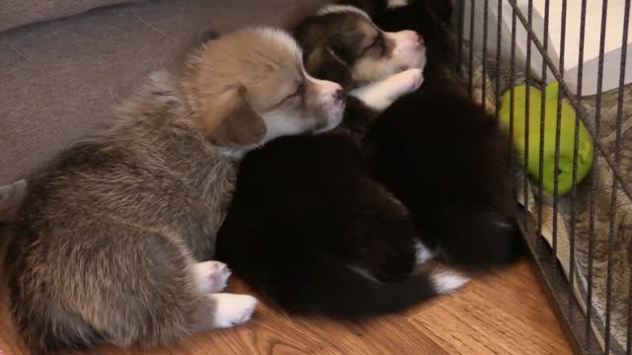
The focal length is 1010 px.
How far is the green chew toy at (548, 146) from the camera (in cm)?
67.4
